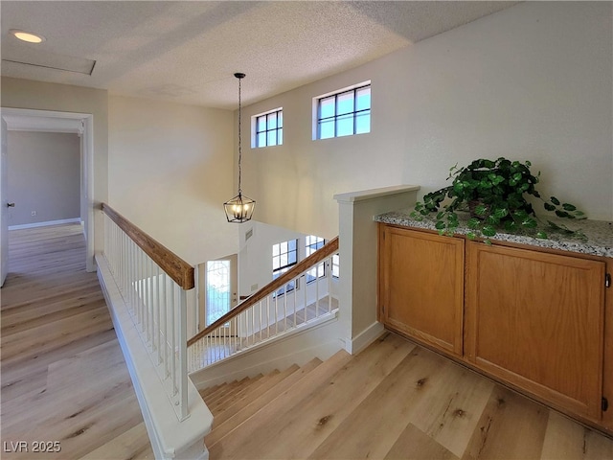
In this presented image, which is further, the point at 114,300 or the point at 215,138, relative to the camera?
the point at 215,138

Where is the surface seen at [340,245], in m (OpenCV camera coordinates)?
(0.23, 0.11, 2.05)

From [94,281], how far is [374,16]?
3795 mm

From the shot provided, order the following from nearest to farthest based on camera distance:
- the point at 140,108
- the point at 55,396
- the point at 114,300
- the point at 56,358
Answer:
1. the point at 55,396
2. the point at 56,358
3. the point at 114,300
4. the point at 140,108

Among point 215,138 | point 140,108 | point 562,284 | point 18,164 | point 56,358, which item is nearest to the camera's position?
point 562,284

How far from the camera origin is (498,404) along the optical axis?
156 centimetres

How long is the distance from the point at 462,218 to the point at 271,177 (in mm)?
3109

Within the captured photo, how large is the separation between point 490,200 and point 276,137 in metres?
3.44

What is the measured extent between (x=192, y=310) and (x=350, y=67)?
16.4ft

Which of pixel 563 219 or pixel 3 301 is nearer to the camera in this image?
pixel 563 219

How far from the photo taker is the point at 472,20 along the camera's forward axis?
223 centimetres

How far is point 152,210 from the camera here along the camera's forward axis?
185 inches

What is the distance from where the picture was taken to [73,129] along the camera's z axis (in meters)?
5.86

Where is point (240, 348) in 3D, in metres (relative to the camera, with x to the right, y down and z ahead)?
(-0.73, 1.31, 3.38)

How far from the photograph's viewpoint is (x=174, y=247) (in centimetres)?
502

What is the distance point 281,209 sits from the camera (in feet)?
14.7

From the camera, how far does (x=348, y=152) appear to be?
11.1 feet

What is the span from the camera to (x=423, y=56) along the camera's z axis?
8.41ft

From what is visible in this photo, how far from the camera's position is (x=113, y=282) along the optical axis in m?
3.01

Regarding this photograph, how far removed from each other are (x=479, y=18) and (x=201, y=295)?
6.08m

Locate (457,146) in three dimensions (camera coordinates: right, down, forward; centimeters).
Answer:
(120, -67, 242)

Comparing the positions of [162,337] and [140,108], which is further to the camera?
[140,108]

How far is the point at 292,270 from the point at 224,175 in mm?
3472
